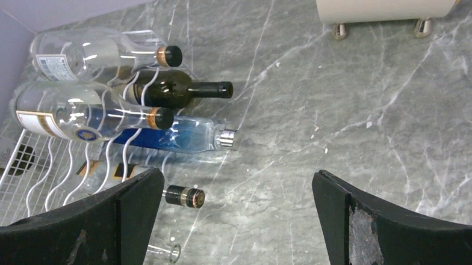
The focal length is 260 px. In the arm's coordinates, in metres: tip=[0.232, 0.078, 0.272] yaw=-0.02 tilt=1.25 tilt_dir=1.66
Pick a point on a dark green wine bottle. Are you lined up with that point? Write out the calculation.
Dark green wine bottle: pixel (172, 91)
Where the gripper would land if it went straight down: (299, 216)
Gap right in the image ≈ -0.200 m
Gap up in the image ≈ 0.215 m
Image right, in the arm's axes = (cos(yaw), sin(yaw)) = (cos(-0.02), sin(-0.02)) = (1.000, -0.020)
Image up, in the arm's axes = (-sin(yaw), cos(yaw)) = (0.020, 1.000)
Move = gap right × image right + gap up × image up = -0.200 × (1.000, -0.020) + 0.215 × (0.020, 1.000) = (-0.196, 0.219) m
New position = tip + move = (0.232, 0.078) + (-0.196, 0.219) = (0.036, 0.297) m
Distance to move = √((-0.196)² + 0.219²) = 0.294 m
Lined up (within 0.02 m)? 0.294 ≥ 0.02, so no
